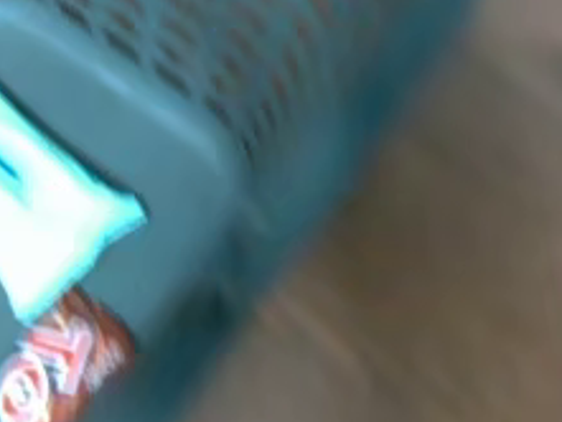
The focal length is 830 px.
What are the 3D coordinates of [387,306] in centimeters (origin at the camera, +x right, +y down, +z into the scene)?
(6.1, 5.5, 49.0)

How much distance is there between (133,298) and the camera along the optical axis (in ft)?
1.425

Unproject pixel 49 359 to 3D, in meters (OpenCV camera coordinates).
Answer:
(-0.115, 0.073, 0.407)

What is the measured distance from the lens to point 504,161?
529mm

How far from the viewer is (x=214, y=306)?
198 millimetres

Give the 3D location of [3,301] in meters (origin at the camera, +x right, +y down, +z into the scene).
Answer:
(-0.146, 0.047, 0.427)

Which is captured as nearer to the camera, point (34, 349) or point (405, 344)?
point (34, 349)

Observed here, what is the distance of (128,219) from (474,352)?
21.2 centimetres

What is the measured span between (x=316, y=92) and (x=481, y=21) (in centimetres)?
27.2

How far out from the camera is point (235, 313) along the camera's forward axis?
0.199 metres

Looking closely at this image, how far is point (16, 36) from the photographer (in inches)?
18.79

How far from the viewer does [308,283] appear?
48.8 cm

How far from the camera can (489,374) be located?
1.590 feet

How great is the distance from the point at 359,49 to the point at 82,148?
0.764 ft

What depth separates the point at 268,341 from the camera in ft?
1.553

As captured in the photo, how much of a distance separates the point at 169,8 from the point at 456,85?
21.8 centimetres

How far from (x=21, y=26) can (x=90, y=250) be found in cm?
15.3

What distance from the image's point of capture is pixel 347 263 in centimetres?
49.5

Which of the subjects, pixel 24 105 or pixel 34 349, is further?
pixel 24 105

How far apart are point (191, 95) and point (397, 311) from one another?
0.172 metres
